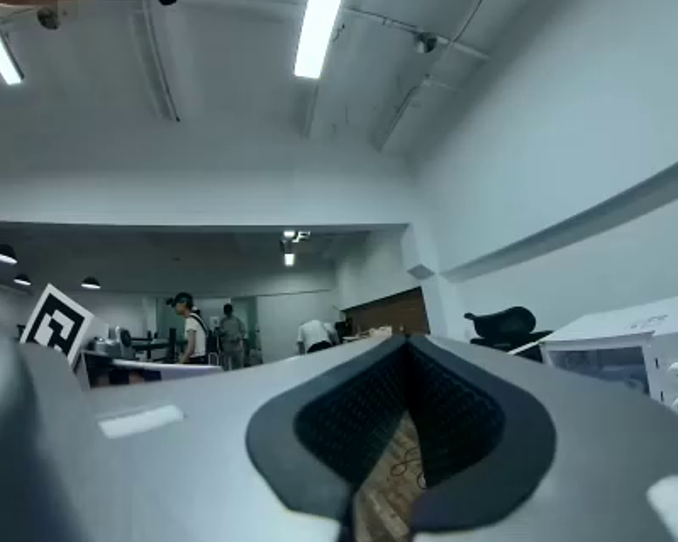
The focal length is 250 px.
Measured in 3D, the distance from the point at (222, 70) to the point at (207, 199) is four feet.
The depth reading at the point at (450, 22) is four feet.
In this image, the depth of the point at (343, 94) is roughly eight feet.
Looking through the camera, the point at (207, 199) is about eight feet away.
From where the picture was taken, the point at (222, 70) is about seven feet away.
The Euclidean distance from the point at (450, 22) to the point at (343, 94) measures four feet.
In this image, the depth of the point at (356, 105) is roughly eight feet.
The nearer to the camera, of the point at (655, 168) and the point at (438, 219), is the point at (655, 168).
